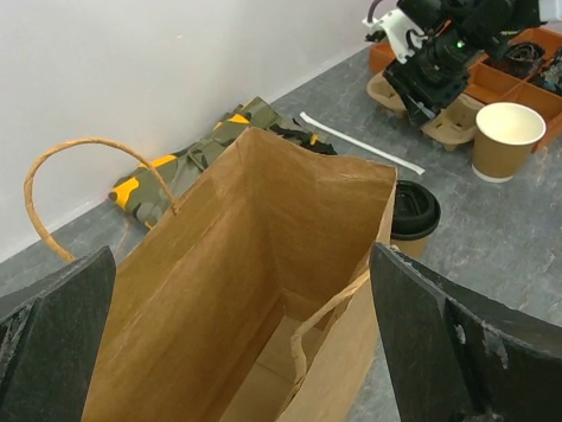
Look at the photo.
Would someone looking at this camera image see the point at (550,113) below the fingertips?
No
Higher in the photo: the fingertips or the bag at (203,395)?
The fingertips
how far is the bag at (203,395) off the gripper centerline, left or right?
Left: 1.6 inches
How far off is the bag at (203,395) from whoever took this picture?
18.1 inches
